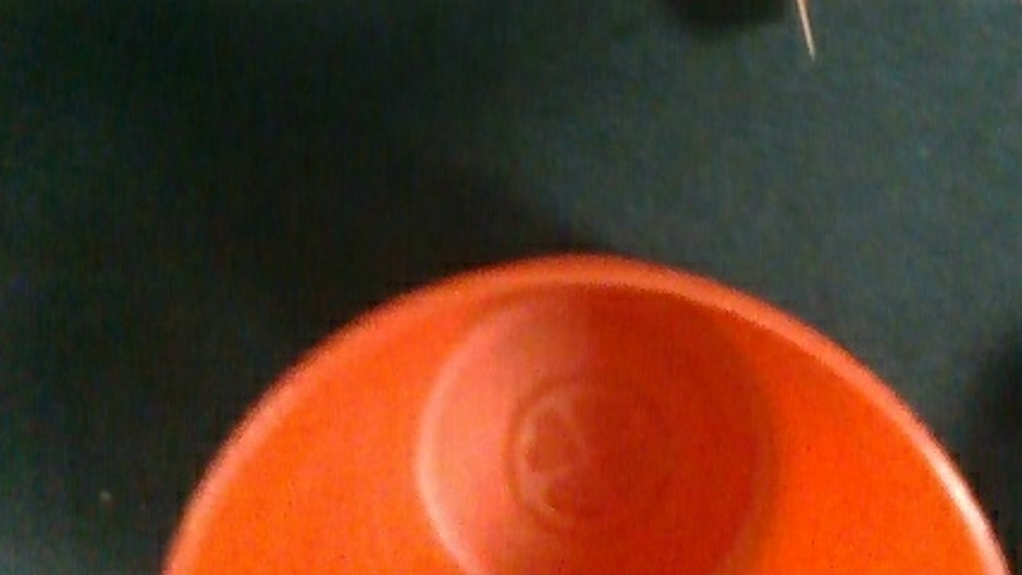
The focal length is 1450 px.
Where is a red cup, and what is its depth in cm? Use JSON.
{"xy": [574, 447], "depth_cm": 21.1}
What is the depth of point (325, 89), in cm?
21.3
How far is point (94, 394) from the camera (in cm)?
21.4
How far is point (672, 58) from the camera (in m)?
0.212
